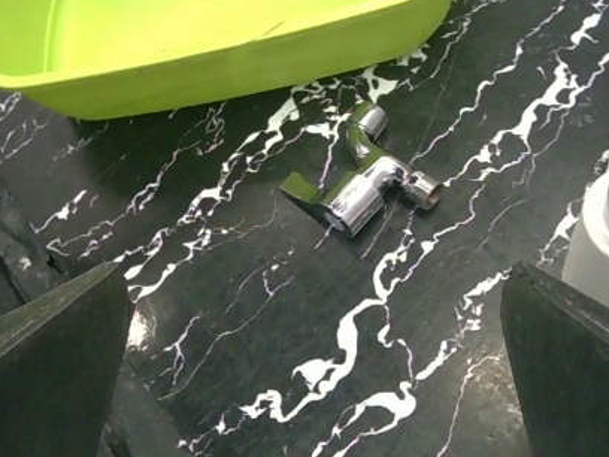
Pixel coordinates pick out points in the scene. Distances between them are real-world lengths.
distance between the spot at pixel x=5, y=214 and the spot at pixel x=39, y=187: 3.2 cm
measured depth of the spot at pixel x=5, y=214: 47.9 cm
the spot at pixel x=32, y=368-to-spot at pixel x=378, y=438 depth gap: 24.5 cm
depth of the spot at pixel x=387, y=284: 37.9 cm
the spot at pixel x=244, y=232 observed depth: 41.8 cm
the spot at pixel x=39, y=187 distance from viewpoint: 47.7 cm
